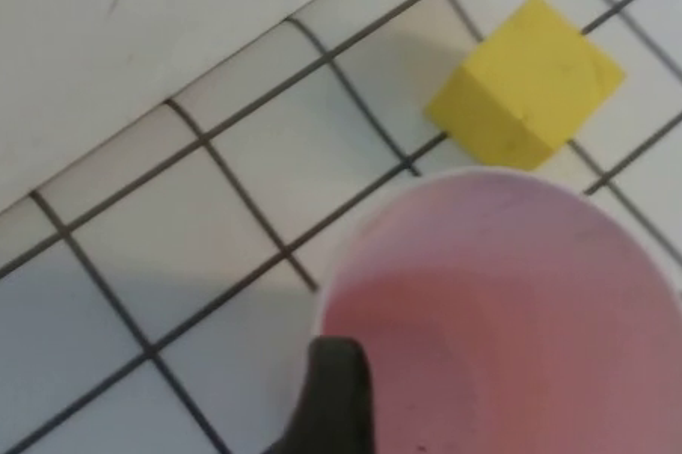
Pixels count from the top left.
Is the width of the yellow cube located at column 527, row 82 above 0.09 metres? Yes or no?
no
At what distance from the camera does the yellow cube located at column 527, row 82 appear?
25.4 centimetres
